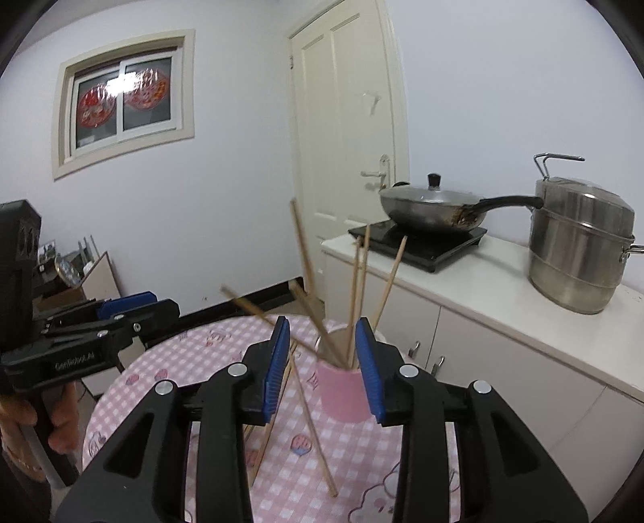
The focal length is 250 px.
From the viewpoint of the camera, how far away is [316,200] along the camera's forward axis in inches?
62.30

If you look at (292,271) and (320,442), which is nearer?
(320,442)

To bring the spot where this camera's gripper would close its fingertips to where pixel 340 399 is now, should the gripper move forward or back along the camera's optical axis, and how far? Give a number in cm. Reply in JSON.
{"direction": "forward", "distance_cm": 12.3}

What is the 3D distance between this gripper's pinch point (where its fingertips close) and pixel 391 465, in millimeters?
224

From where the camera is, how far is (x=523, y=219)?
1.977 feet

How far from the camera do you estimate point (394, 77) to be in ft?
2.64

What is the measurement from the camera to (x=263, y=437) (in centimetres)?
25.4

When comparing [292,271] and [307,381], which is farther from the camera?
[292,271]

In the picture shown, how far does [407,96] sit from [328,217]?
0.88 metres

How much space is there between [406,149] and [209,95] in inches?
50.34

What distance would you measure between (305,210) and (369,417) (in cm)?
157.9

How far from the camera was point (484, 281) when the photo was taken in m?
0.45

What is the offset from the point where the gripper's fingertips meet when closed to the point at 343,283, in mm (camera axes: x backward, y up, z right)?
(-545, -22, 60)

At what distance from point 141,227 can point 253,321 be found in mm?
1299

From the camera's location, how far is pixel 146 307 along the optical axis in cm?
13.6

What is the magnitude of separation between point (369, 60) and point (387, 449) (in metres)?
1.33

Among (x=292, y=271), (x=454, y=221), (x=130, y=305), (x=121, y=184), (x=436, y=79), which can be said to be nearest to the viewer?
(x=130, y=305)

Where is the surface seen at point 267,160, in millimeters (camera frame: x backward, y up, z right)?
(-1595, 702, -375)

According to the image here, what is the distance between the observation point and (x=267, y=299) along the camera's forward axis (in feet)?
6.25

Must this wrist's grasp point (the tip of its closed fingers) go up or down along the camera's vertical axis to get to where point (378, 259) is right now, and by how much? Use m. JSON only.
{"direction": "up", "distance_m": 0.043}

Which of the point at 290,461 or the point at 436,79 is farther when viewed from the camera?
the point at 436,79

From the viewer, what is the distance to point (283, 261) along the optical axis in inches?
74.94

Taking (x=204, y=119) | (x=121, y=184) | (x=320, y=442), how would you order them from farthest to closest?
(x=204, y=119), (x=121, y=184), (x=320, y=442)

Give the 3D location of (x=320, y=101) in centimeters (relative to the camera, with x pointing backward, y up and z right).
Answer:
(-124.4, 94.3, -0.2)

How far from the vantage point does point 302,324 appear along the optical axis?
484 millimetres

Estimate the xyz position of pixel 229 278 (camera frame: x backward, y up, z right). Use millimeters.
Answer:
(-1705, -114, -659)

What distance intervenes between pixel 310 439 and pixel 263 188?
5.326 feet
